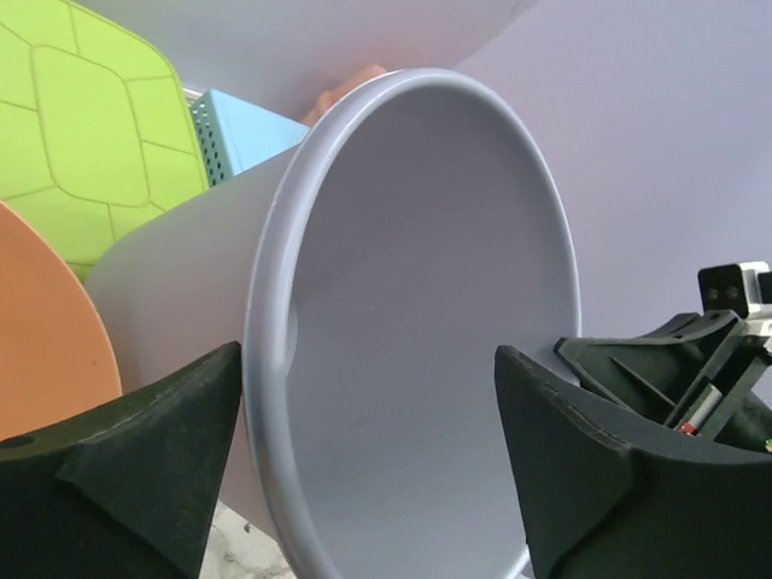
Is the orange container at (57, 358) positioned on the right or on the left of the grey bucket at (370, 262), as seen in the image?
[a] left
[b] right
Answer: a
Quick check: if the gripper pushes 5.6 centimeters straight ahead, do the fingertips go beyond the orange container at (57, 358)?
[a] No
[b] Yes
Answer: b
